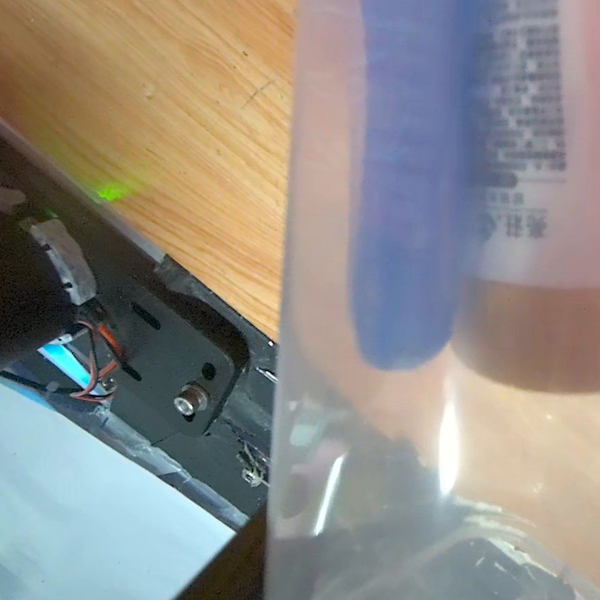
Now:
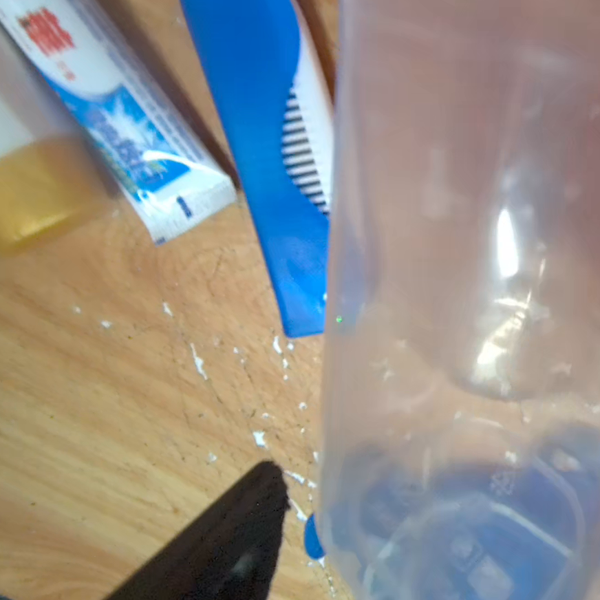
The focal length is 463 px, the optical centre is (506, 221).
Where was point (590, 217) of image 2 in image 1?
out of view
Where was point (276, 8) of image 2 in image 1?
out of view
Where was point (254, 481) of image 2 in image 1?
on the gripper
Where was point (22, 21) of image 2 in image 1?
out of view
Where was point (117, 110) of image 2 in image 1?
out of view
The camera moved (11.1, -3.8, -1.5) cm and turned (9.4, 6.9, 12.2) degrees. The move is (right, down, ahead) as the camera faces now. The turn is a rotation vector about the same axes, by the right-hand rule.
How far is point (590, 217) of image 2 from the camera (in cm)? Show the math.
Same point in image 1: out of view, so can't triangulate
Depth by eye ≈ 12.8 cm
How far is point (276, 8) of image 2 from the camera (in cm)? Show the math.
Same point in image 1: out of view, so can't triangulate
Depth by eye ≈ 11.8 cm
